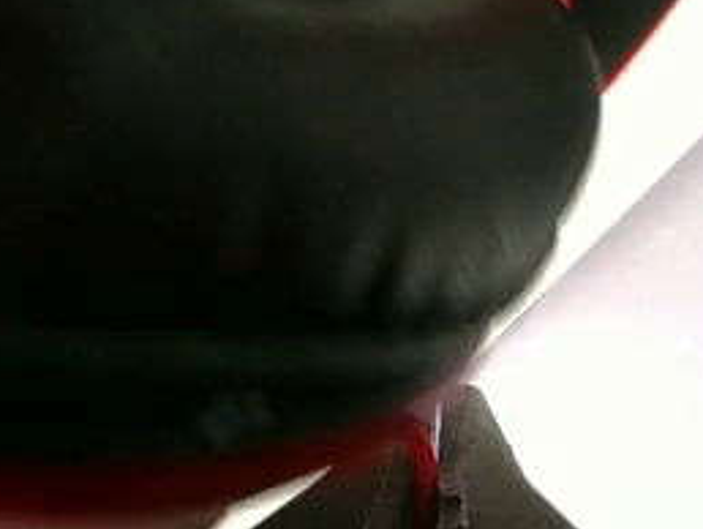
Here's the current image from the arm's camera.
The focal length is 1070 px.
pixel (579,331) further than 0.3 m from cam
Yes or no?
yes
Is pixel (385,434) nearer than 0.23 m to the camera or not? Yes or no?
yes
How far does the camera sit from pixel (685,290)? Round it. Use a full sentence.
The z-distance from the camera to pixel (685,290) is 0.58 m.
